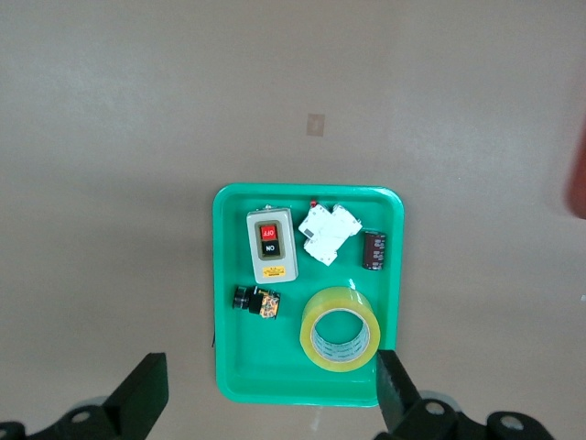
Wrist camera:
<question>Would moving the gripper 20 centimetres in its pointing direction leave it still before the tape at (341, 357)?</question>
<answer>yes</answer>
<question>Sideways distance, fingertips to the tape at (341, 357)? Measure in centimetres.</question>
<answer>7.4 to the right</answer>
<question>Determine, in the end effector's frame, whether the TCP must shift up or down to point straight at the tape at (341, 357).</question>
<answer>down</answer>
